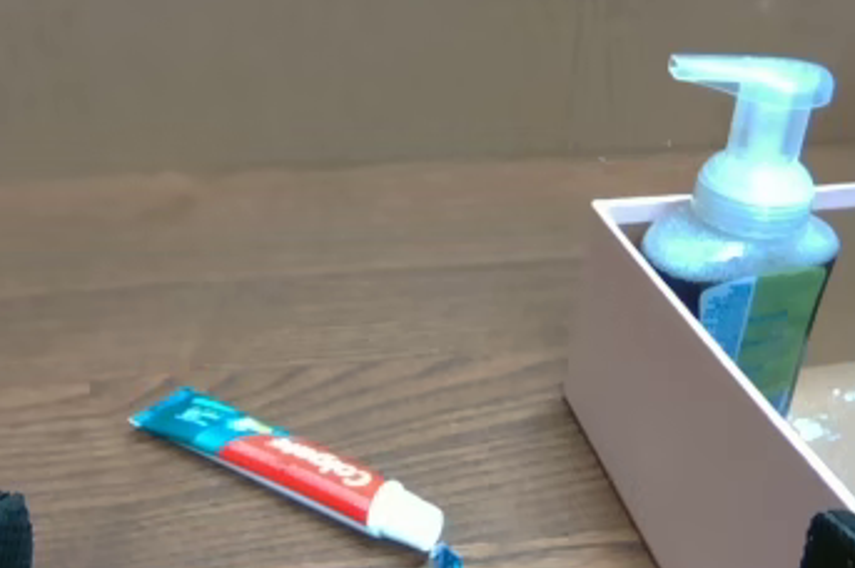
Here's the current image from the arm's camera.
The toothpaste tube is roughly 0.9 in across.
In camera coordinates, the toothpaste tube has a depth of 13.7 in.
